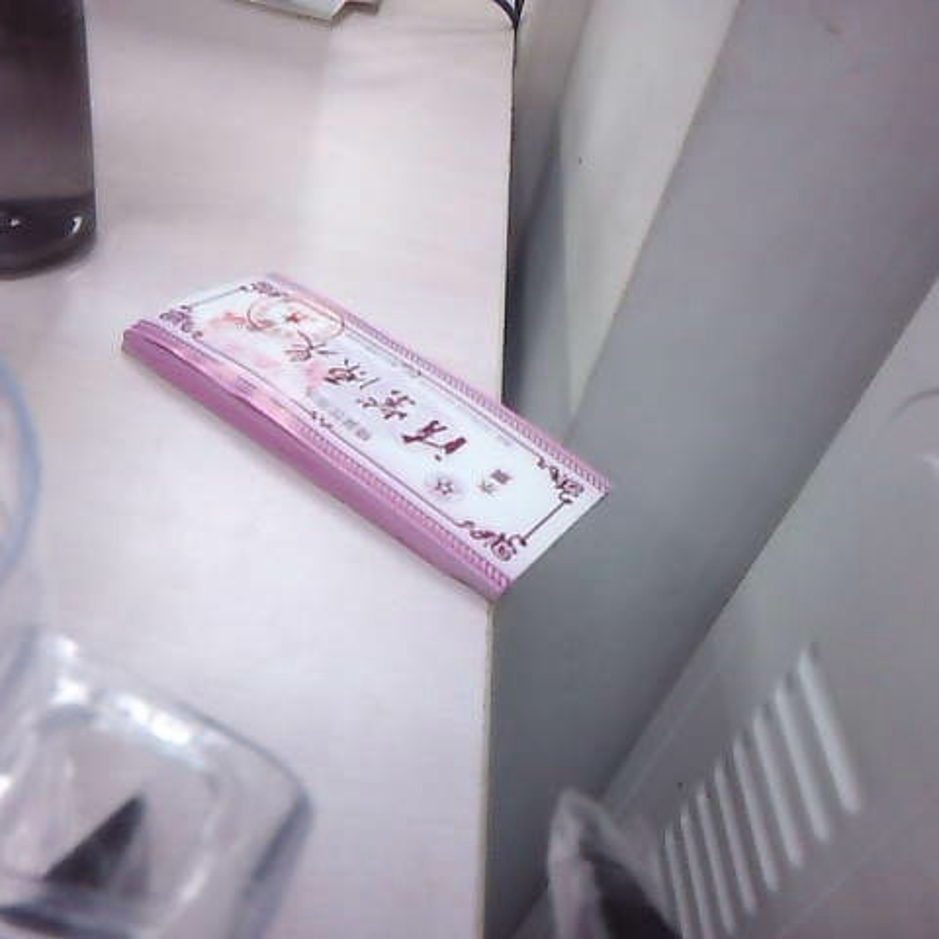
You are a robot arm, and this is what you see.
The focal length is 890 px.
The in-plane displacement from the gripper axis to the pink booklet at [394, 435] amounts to 4 mm to the left and 27 mm down.
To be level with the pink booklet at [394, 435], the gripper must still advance 148 mm.
